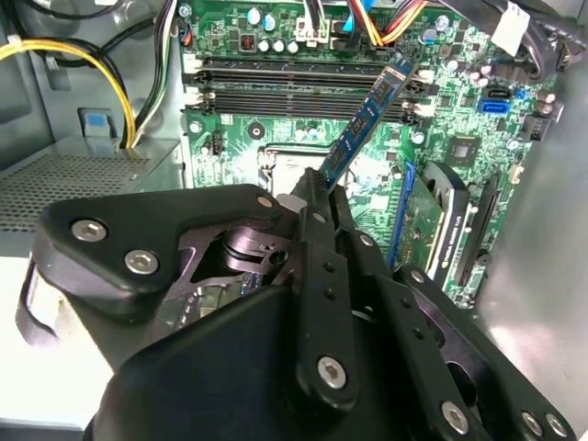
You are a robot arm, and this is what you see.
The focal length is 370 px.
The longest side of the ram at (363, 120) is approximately six centimetres.
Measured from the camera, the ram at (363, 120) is sixteen centimetres away.
